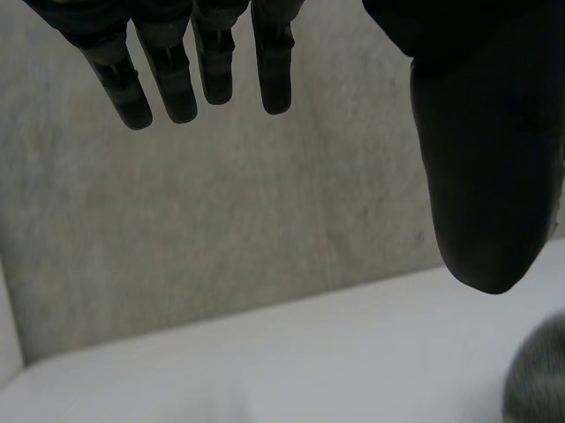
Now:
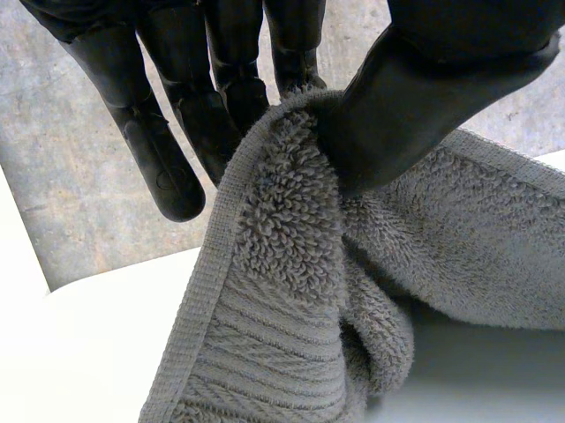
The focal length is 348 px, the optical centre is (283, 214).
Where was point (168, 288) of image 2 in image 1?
[130, 378]
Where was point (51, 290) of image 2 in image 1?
[27, 365]
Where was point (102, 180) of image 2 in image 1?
[89, 260]
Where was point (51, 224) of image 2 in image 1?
[36, 300]
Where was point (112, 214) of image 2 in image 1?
[95, 293]
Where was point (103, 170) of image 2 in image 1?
[91, 251]
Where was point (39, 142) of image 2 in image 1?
[35, 224]
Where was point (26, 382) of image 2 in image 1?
out of view
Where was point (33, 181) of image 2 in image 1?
[24, 259]
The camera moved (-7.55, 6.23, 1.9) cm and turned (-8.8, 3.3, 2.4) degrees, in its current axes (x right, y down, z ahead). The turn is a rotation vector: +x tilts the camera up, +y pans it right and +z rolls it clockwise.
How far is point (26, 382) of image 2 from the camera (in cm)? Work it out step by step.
Same point in image 1: out of view, so can't triangulate
Depth ≈ 33.7 cm
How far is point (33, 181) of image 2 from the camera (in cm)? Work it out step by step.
Same point in image 1: (24, 259)
Lens distortion: small
With the camera's turn undone = (24, 259) rotated by (8.8, -3.3, -2.4) degrees = (-4, 218)
Parallax in x = -4 - 33 = -37 px
Pixels from centre = -4 - 283 = -287 px
Depth = (focal length · move right - pixels from centre · move ahead) / parallax = (348 · (-7.55) - (-287) · 1.9) / (-37) = (-2627.4 - (-545.3)) / (-37) = -2082.1 / (-37) = 56.3 cm
